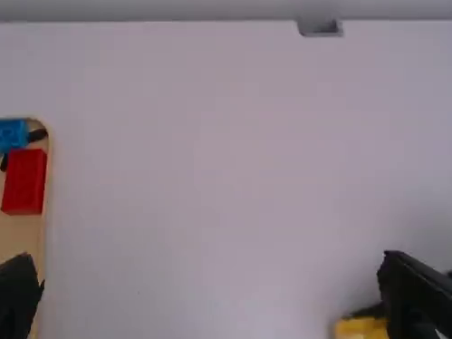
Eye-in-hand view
required lateral move for the blue brick at pixel (8, 133): Left
tip-to-yellow assembly at pixel (364, 338) offset: Right 5.3 inches, down 8.3 inches, forward 5.0 inches
fingertip distance (the red brick at pixel (24, 182)): 12.5 inches
end effector approach offset of the blue brick at pixel (8, 133): 10.5 inches
